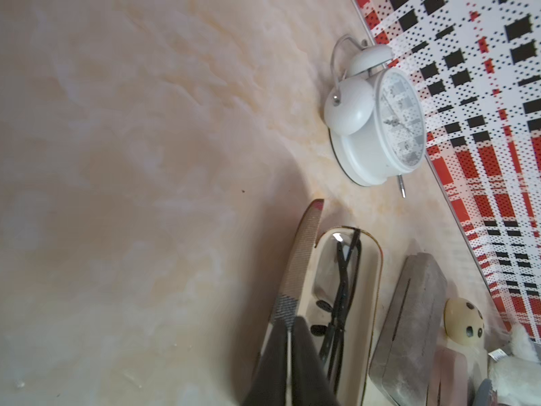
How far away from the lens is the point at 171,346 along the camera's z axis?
0.142 meters

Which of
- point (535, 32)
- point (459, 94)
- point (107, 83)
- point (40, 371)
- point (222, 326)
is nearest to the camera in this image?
point (40, 371)

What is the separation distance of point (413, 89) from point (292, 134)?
15.4cm

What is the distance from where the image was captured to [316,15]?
0.791ft

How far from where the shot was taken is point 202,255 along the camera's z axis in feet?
0.513

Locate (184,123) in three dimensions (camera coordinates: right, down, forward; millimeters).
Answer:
(-57, -50, 157)

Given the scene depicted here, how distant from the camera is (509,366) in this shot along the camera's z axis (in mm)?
435

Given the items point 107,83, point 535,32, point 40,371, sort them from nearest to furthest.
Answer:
point 40,371, point 107,83, point 535,32

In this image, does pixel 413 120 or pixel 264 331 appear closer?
pixel 264 331

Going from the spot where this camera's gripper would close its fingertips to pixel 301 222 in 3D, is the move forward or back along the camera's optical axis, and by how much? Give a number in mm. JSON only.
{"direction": "forward", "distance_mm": 63}

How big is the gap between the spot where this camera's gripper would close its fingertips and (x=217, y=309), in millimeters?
78

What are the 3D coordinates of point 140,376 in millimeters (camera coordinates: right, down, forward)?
(-71, 89, 132)

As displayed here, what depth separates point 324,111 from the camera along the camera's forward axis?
0.216 m

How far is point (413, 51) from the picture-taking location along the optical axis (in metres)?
0.333

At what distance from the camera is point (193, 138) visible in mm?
159

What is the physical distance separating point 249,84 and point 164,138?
8.2 centimetres

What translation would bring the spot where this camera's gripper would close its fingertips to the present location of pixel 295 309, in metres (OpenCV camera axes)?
(0.007, 0.008, 0.037)

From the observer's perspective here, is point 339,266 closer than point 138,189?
No

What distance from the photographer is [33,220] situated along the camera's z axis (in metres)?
0.115

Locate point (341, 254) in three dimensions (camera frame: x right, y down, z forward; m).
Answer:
(0.064, 0.043, 0.199)

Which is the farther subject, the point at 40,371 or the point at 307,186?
the point at 307,186

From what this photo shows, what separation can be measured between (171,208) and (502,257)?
0.740 meters

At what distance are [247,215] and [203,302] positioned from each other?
2.47 inches

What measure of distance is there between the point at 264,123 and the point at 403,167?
0.466 feet

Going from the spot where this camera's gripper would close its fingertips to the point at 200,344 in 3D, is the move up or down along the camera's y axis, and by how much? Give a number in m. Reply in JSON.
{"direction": "down", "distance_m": 0.035}

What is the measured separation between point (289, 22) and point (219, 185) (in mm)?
170

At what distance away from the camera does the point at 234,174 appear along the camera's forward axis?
174 mm
